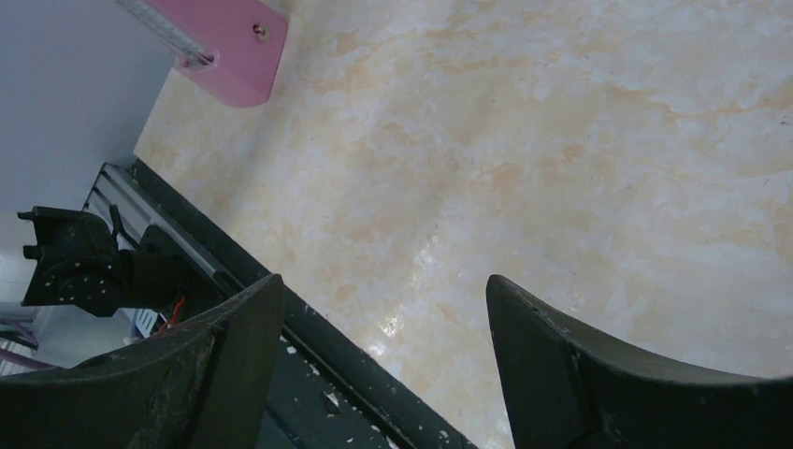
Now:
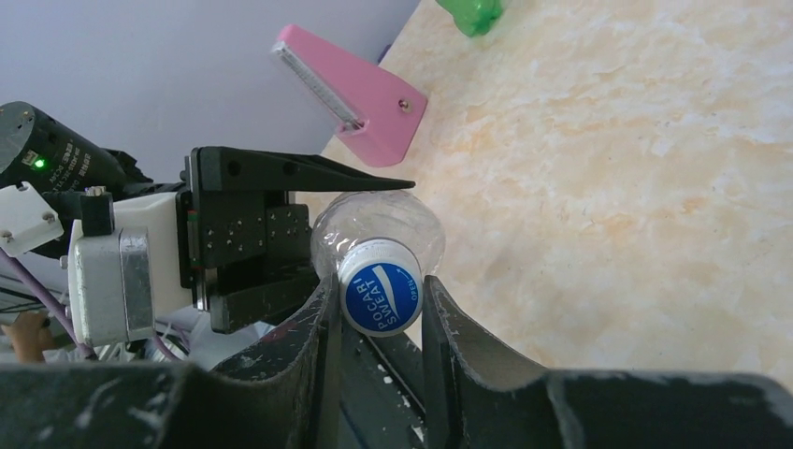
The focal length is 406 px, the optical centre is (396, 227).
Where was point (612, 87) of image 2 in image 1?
[491, 19]
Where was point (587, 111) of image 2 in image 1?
[468, 47]
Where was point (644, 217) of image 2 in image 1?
[529, 166]
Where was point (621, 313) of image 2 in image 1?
[513, 263]
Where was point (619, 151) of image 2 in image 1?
[502, 93]
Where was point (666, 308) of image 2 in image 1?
[552, 255]
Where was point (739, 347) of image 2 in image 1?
[611, 287]
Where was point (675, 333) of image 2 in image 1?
[561, 278]
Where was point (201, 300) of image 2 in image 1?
moved
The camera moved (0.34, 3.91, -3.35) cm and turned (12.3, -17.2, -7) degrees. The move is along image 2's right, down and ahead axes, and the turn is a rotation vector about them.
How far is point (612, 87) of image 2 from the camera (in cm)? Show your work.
In image 1: (491, 19)
Lens distortion: small
Without the rotation = (491, 19) rotated by (-12.3, 17.2, 7) degrees = (641, 122)
Disparity in y = 122 − 87 = 35 px
Pixels from centre = 122 − 227 = -105 px
Depth = (focal length × move down − pixels from centre × move ahead) ÷ disparity = (406 × 3.91 − (-105) × (-3.35)) ÷ 35 = (1587.46 − 351.75) ÷ 35 = 1235.71 ÷ 35 = 35.3 cm
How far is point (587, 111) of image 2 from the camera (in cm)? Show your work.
In image 1: (468, 47)
Lens distortion: small
Without the rotation = (468, 47) rotated by (-12.3, 17.2, 7) degrees = (613, 148)
Disparity in y = 148 − 111 = 37 px
Pixels from centre = 148 − 227 = -79 px
Depth = (focal length × move down − pixels from centre × move ahead) ÷ disparity = (406 × 3.91 − (-79) × (-3.35)) ÷ 37 = (1587.46 − 264.65) ÷ 37 = 1322.81 ÷ 37 = 35.8 cm
